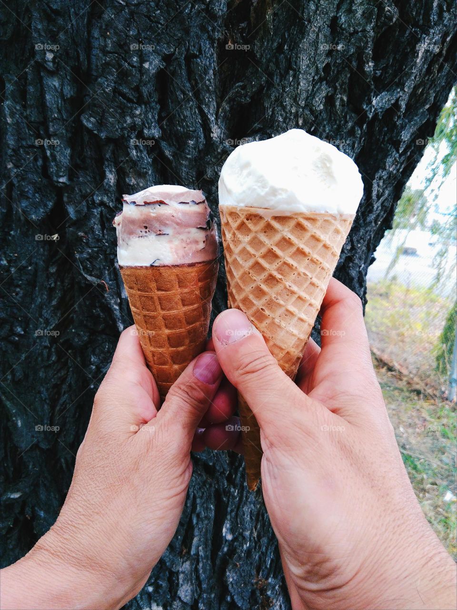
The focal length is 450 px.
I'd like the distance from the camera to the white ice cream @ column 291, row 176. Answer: 0.205 meters
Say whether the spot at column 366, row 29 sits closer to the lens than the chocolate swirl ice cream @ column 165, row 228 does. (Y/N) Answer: N
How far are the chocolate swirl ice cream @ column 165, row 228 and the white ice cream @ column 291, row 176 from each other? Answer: 0.065 meters
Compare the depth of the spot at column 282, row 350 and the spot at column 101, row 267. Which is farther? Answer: the spot at column 101, row 267
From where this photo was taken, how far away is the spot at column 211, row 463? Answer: 0.312 meters
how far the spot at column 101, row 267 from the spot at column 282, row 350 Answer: 0.128 meters
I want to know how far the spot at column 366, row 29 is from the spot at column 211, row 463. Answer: 0.289 meters
